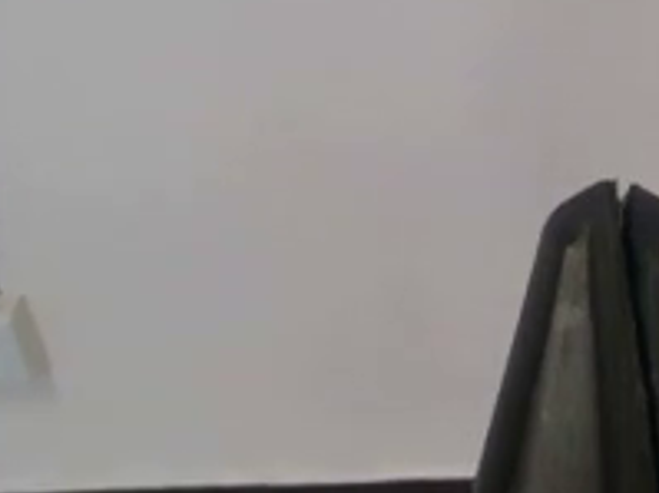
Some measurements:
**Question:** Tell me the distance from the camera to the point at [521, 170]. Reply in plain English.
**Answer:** The estimated depth of the point at [521, 170] from the camera is 706 mm.

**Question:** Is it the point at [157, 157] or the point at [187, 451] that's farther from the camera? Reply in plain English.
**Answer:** Seen from the camera, of the point at [157, 157] and the point at [187, 451] the further one is the point at [187, 451].

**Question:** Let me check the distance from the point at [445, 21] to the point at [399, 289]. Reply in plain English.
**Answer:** The point at [399, 289] lies at a distance from the point at [445, 21] of about 205 mm.

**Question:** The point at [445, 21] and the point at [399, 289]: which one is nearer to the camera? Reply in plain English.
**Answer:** In this photo, of the point at [445, 21] and the point at [399, 289], the one closer to the camera is the point at [445, 21].

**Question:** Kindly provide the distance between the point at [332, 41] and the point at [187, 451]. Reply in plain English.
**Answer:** Between the point at [332, 41] and the point at [187, 451], the distance is 371 mm.

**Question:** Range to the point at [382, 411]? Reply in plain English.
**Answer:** The range from the camera to the point at [382, 411] is 840 mm.

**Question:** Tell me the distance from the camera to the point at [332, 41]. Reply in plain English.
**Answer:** The distance between the lens and the point at [332, 41] is 672 mm.

